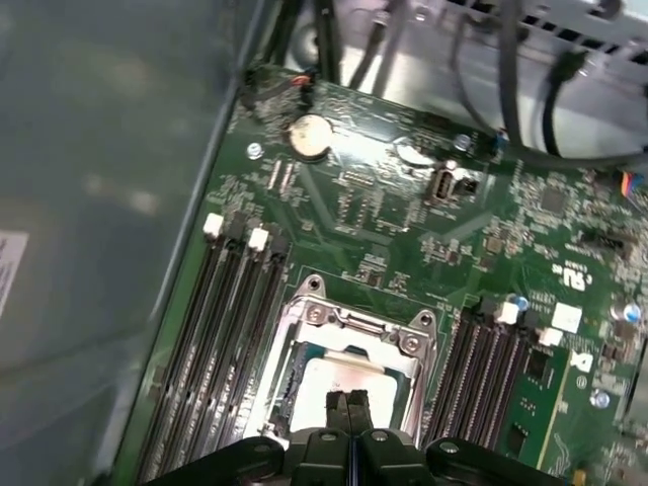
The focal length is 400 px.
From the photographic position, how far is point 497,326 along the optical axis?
0.185 meters

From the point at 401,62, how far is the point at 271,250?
125mm

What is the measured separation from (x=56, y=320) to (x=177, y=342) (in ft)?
0.272

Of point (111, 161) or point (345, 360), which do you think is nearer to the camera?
point (111, 161)

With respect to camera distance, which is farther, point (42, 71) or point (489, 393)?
point (489, 393)

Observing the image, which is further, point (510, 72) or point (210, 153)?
point (210, 153)

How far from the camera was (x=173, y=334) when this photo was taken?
0.187m

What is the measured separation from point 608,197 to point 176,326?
0.722 ft

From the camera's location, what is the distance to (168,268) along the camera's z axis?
18.3 cm

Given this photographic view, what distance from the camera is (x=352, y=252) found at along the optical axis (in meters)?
0.193

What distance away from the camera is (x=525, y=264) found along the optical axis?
195 millimetres

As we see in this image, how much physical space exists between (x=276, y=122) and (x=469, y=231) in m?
0.108

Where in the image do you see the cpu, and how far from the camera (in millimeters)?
[334,377], 182 millimeters

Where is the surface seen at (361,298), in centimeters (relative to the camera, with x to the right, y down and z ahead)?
(1.9, 2.4, 19.2)

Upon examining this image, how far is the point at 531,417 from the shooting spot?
0.170 meters

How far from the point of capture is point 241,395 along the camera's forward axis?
7.36 inches

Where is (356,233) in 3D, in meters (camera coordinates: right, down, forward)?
(0.016, -0.007, 0.193)

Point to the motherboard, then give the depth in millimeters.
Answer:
(404, 232), 194 millimeters

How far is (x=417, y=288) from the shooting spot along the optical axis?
19.3cm
